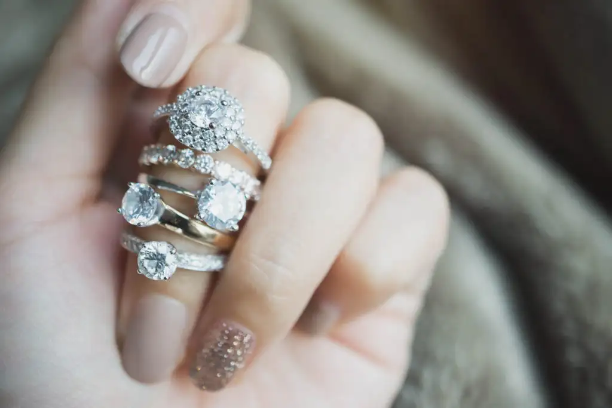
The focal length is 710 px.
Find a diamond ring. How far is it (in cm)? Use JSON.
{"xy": [201, 166], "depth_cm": 10.8}
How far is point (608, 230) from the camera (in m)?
0.15
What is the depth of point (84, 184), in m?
0.13
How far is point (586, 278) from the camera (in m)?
0.15
